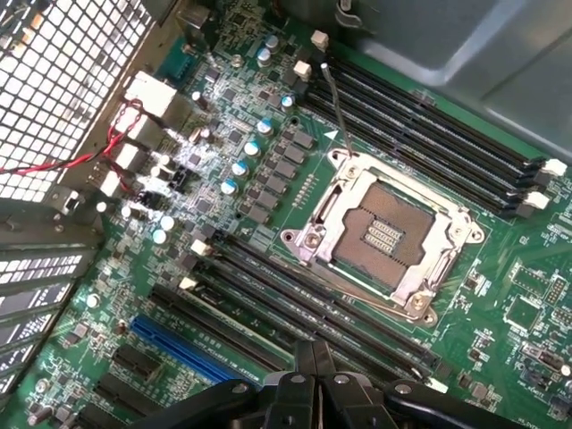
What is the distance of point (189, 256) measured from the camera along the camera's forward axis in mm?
193

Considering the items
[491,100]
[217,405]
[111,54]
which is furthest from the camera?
[491,100]

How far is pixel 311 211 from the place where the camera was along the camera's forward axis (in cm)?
20.9

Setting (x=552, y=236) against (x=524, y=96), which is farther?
(x=552, y=236)

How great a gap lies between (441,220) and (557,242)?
0.229 feet

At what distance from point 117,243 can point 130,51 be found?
0.11 metres

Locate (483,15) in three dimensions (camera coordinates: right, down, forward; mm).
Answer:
(84, -86, 147)

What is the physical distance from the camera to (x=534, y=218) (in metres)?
0.20

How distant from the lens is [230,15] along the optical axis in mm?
219

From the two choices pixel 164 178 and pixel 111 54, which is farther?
pixel 164 178

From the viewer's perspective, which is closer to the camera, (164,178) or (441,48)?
(441,48)

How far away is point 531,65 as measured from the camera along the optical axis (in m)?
0.16

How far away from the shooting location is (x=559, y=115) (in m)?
0.17

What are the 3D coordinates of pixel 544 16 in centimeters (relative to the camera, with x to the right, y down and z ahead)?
(9.8, -7.6, 13.2)

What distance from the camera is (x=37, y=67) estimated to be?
137 mm

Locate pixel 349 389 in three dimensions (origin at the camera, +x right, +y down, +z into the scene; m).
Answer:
(0.018, 0.048, 0.099)

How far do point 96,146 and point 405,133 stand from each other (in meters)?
0.17

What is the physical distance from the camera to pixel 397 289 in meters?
0.20

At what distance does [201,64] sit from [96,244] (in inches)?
5.01

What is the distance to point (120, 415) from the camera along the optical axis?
0.21 meters

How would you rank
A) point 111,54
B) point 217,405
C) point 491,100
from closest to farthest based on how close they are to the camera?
point 217,405 → point 111,54 → point 491,100

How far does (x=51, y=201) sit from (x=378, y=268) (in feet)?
0.60

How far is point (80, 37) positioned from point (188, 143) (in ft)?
0.26
